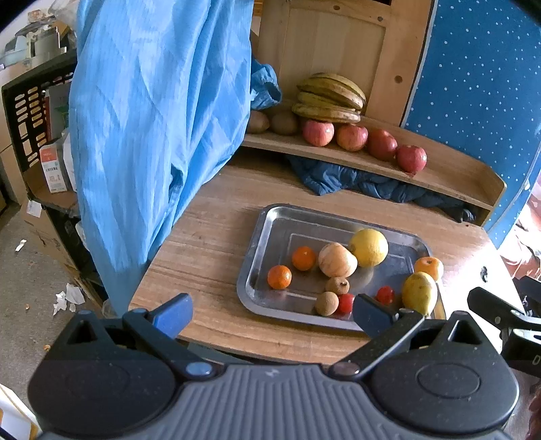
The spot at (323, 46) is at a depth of 41.3 cm.
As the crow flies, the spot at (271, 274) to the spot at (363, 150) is 37.1 cm.
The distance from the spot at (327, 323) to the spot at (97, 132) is 35.0 cm.
